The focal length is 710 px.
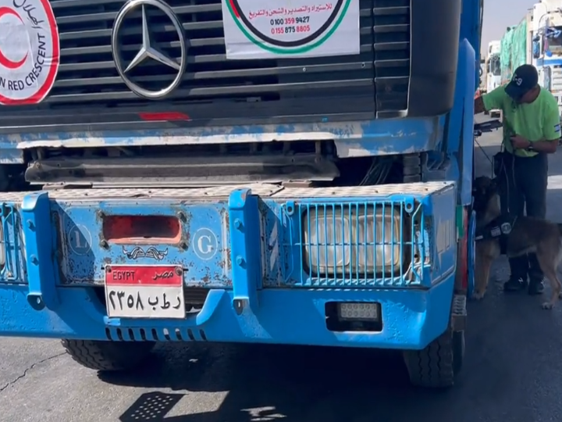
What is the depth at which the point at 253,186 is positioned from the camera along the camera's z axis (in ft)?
10.6

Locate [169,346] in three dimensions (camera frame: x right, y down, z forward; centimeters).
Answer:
(-78, 96, 501)

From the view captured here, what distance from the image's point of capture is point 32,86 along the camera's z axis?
3446mm

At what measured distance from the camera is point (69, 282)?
3.17 metres

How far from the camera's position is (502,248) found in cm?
580

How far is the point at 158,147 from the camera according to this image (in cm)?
351

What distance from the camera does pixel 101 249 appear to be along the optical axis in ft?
10.2

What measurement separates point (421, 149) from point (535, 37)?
1522 centimetres

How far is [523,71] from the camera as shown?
5902mm

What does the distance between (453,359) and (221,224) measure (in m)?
1.77

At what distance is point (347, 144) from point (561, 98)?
1479 cm

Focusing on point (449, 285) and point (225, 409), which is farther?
point (225, 409)

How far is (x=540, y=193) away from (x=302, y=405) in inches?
132

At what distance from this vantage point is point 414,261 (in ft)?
9.17

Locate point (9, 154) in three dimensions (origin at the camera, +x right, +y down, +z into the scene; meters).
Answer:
(-1.38, -0.29, 3.63)

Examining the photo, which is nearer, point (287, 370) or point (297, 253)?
point (297, 253)

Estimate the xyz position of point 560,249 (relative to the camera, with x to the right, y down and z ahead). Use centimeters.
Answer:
(220, 30, 560)

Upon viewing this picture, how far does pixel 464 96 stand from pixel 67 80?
6.66 feet

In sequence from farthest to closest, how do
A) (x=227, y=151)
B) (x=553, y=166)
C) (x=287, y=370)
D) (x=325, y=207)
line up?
(x=553, y=166), (x=287, y=370), (x=227, y=151), (x=325, y=207)

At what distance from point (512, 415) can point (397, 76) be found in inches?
75.8

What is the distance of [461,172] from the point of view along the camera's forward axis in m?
3.88

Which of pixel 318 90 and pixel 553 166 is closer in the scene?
pixel 318 90

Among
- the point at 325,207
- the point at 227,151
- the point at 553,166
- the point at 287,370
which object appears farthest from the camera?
the point at 553,166
